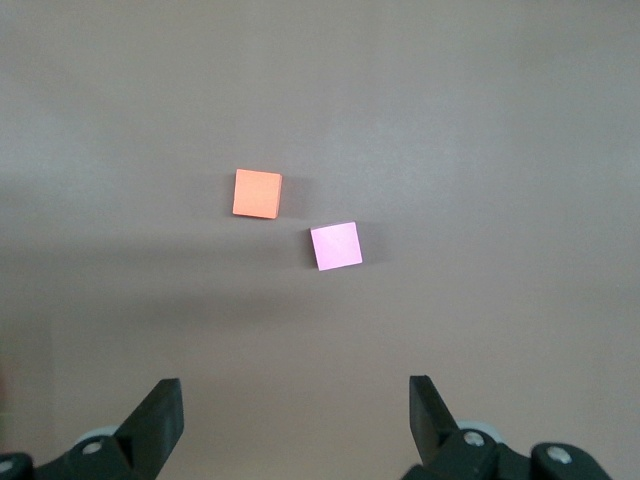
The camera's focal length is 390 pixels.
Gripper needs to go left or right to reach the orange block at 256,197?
left

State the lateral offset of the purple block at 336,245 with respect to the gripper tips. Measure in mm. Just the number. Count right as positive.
34

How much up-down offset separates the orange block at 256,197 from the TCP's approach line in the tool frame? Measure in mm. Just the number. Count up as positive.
77

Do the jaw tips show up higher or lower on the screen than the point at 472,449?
Higher

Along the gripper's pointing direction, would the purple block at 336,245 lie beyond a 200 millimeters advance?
Yes

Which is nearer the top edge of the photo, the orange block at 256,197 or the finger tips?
The orange block at 256,197

